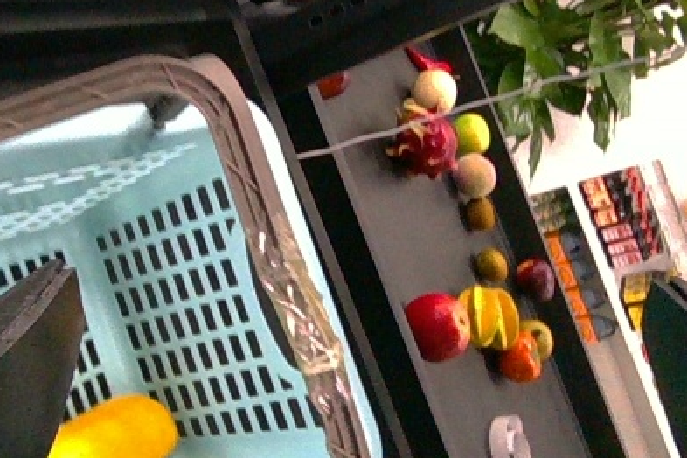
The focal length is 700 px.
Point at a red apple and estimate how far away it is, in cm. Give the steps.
Position in the image: (437, 313)
Edges: (430, 294), (451, 357)
Apparent size = √((451 - 430)² + (357 - 294)²) = 66 px
Actual size ≈ 9.1 cm
Distance = focal length × actual size / apparent size = 700 × 9.1 / 66 = 96.5 cm
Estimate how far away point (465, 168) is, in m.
1.326
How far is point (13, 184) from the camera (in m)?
0.364
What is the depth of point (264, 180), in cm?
26.3
